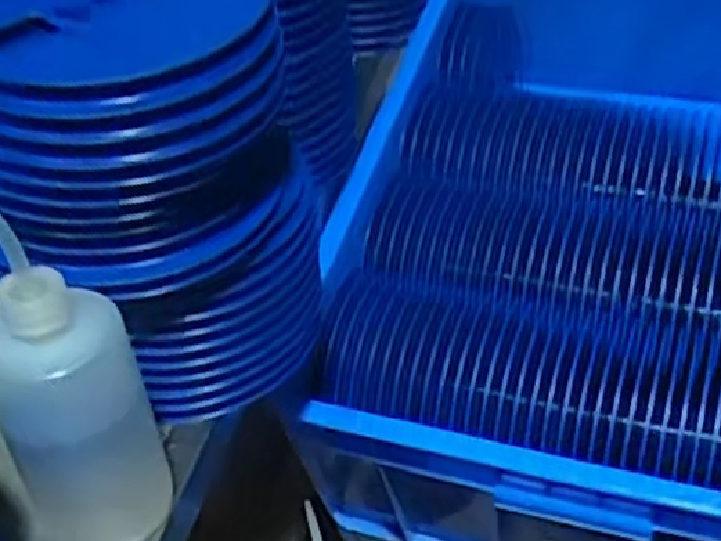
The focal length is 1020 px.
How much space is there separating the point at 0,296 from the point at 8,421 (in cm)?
6.0

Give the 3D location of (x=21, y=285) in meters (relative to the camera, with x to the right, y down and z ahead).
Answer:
(-0.156, 0.007, 0.486)

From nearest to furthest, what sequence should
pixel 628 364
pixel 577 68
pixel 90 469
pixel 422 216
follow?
pixel 90 469 → pixel 628 364 → pixel 422 216 → pixel 577 68

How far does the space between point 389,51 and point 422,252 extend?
22.6 centimetres

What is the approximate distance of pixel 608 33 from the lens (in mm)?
1059

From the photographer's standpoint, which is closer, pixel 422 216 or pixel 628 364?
pixel 628 364

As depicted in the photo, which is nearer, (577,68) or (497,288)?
(497,288)

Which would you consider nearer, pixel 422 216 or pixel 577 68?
pixel 422 216

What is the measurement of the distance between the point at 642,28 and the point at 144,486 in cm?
73.0

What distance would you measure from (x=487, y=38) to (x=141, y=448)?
561 millimetres

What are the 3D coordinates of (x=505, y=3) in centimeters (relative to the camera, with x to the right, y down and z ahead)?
(12.9, -23.7, 90.0)

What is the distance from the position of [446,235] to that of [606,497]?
10.40 inches

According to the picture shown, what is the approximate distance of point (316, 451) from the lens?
84.7cm

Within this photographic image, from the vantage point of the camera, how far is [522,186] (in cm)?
83.2

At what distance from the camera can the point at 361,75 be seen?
37.83 inches

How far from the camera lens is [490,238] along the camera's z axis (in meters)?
0.83

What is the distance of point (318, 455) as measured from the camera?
853 mm

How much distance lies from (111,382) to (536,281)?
0.42 metres

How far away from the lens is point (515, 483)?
0.69 metres

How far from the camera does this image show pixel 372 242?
0.86 m

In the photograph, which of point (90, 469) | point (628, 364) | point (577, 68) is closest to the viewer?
point (90, 469)

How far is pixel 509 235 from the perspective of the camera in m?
0.83

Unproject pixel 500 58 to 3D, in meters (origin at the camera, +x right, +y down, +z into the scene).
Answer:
(0.136, -0.205, 0.984)
